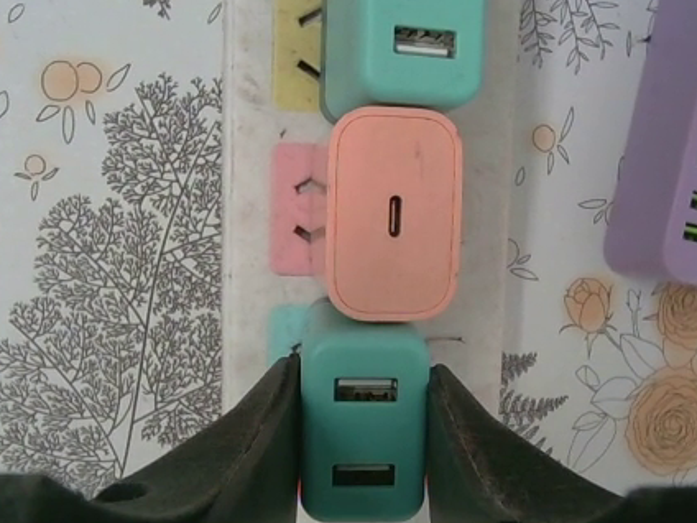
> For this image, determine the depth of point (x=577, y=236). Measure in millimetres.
It's 215 mm away.
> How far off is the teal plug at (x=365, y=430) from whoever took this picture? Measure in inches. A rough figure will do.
Somewhere near 5 in.
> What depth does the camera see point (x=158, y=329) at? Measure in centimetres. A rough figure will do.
Roughly 20 cm from the viewpoint.
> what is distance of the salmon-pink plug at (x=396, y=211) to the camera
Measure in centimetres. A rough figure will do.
Depth: 13 cm.
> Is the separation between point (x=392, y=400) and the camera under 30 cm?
yes
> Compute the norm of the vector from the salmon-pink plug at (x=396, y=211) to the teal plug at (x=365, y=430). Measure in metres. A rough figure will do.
I get 0.04 m.
